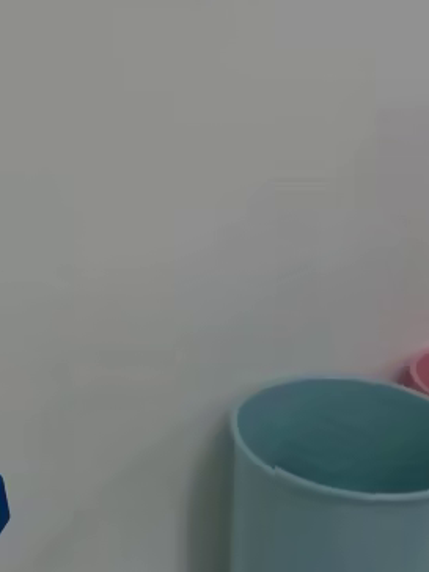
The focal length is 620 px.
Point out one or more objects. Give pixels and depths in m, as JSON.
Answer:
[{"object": "light blue bin", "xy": [346, 561], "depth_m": 0.348}]

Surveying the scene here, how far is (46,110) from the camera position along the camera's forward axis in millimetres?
349

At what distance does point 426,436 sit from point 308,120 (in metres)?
0.24

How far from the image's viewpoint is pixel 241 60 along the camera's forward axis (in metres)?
0.39

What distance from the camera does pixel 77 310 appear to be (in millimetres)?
383

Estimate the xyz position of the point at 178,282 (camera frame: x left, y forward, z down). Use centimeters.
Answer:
(2.3, 41.0, -0.2)

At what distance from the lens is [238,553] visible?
1.300 ft

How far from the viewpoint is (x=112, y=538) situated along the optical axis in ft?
1.42

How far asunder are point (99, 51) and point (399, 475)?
35.9 cm

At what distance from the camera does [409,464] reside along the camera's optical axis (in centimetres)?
45.2

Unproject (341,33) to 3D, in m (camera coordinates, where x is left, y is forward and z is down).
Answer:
(-0.087, 0.422, -0.171)

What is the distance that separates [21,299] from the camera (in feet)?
1.20

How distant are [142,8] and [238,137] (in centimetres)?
9.5

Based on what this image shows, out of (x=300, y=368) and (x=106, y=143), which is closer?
(x=106, y=143)

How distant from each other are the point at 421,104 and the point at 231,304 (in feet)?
0.70

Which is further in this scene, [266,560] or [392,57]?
[392,57]

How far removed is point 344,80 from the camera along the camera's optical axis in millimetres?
432
